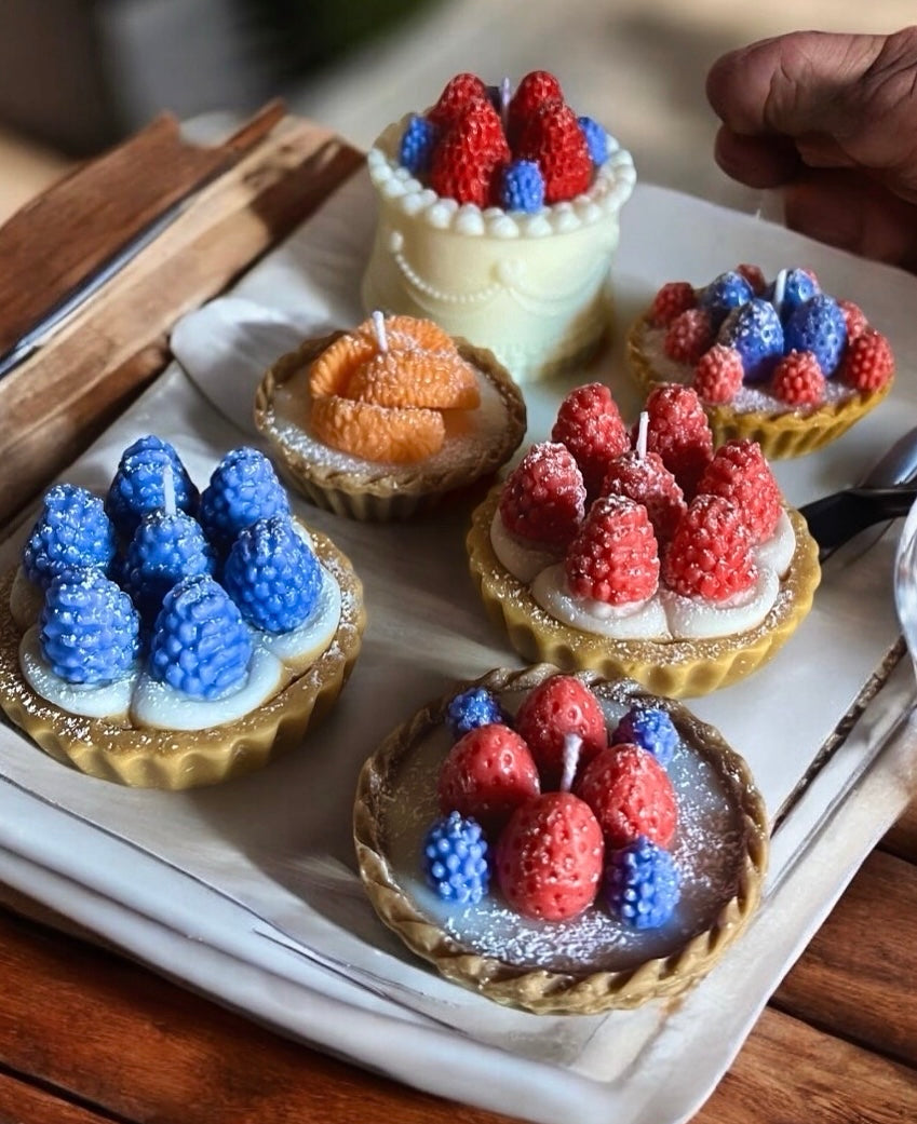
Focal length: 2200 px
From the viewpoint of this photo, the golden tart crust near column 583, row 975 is 41.7 centimeters away.
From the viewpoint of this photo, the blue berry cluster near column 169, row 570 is 46.0 centimeters away.
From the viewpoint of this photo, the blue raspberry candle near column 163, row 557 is 46.0 centimeters away.
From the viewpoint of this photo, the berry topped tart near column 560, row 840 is 41.2 centimeters away.
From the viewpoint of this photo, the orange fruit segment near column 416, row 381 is 51.9 centimeters away.
